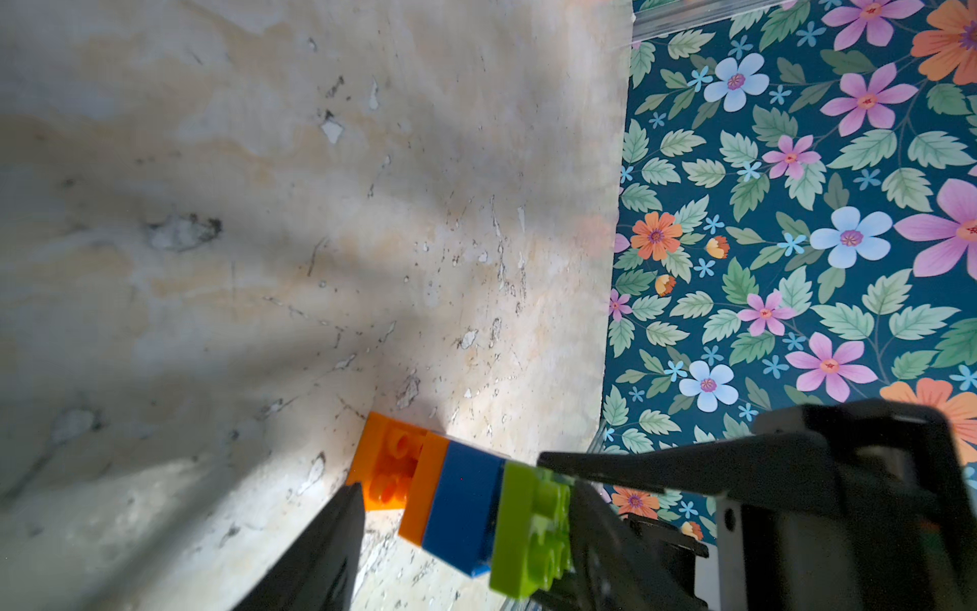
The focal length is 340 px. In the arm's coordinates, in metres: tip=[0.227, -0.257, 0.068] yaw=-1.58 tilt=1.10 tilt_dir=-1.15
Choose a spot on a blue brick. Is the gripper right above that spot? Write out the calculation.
Blue brick: at (459, 508)
Going straight down, the gripper lands at: (335, 451)
Gap right in the image ≈ 0.005 m
Gap up in the image ≈ -0.007 m
Image right, in the arm's axes = (cos(yaw), sin(yaw)) = (cos(-1.58), sin(-1.58)) = (-0.009, -1.000)
Image up, in the arm's axes = (-sin(yaw), cos(yaw)) = (1.000, -0.009)
Move = gap right × image right + gap up × image up = 0.005 × (-0.009, -1.000) + (-0.007) × (1.000, -0.009) = (-0.007, -0.005) m
Target = tip + move = (0.227, -0.257) + (-0.007, -0.005) = (0.220, -0.262) m
Length of the move = √((-0.007)² + (-0.005)²) = 0.009 m
Lined up (within 0.02 m)? 0.009 < 0.02, so yes
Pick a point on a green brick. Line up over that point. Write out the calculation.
Green brick: at (528, 533)
Going straight down, the gripper lands at: (335, 451)
Gap right in the image ≈ 0.006 m
Gap up in the image ≈ -0.008 m
Image right, in the arm's axes = (cos(yaw), sin(yaw)) = (cos(-1.58), sin(-1.58)) = (-0.009, -1.000)
Image up, in the arm's axes = (-sin(yaw), cos(yaw)) = (1.000, -0.009)
Move = gap right × image right + gap up × image up = 0.006 × (-0.009, -1.000) + (-0.008) × (1.000, -0.009) = (-0.008, -0.006) m
Target = tip + move = (0.227, -0.257) + (-0.008, -0.006) = (0.219, -0.263) m
Length of the move = √((-0.008)² + (-0.006)²) = 0.010 m
Lined up to begin with (within 0.02 m)? 0.010 < 0.02, so yes
